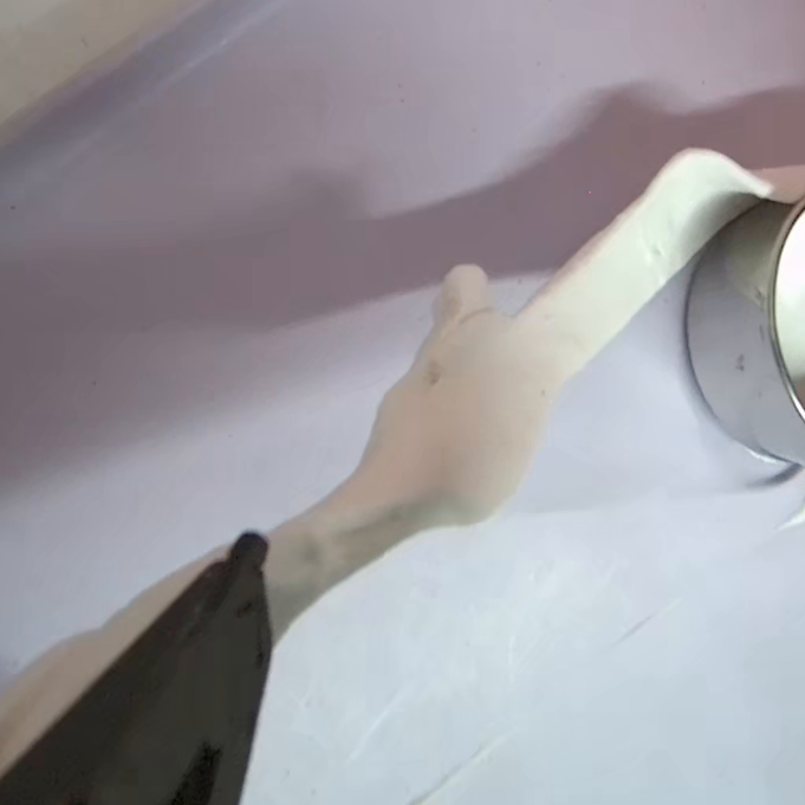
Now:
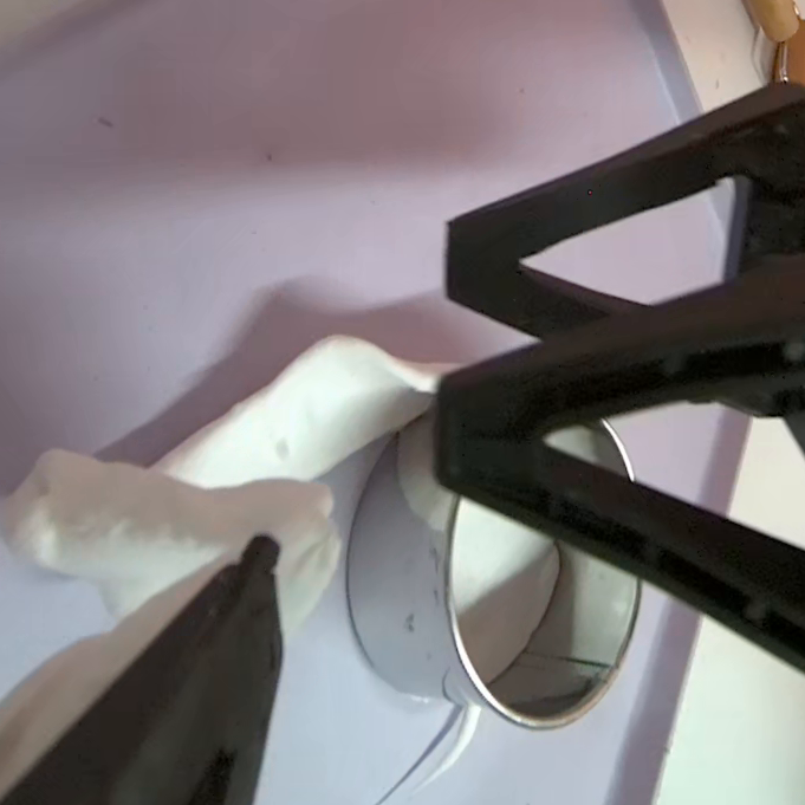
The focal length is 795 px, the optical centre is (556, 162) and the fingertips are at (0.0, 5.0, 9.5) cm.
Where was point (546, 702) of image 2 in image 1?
out of view
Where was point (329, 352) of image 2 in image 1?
[685, 164]
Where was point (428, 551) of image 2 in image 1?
[755, 326]
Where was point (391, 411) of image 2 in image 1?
[724, 211]
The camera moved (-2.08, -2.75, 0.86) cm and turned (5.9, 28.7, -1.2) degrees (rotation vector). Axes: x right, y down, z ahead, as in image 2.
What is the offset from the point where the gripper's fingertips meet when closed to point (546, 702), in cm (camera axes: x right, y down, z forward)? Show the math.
Same point in image 1: out of view, so can't triangulate
Depth by eye ≈ 19.0 cm
Right of the camera ≈ -0.2 cm
Down from the camera ≈ 12.1 cm
From the fingertips = (right, down, depth) − fingertips = (-0.2, 12.1, 19.0) − (0.0, 5.0, 9.5) = (-0.2, 7.1, 9.5) cm
Between the fingers? no
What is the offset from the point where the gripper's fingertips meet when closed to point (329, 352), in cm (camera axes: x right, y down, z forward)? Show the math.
Same point in image 1: (685, 164)
Lens distortion: small, but non-square pixels can throw off triangulation
Depth by eye ≈ 16.8 cm
Right of the camera ≈ -4.8 cm
Down from the camera ≈ 3.8 cm
From the fingertips = (right, down, depth) − fingertips = (-4.8, 3.8, 16.8) − (0.0, 5.0, 9.5) = (-4.8, -1.2, 7.3) cm
Between the fingers? no
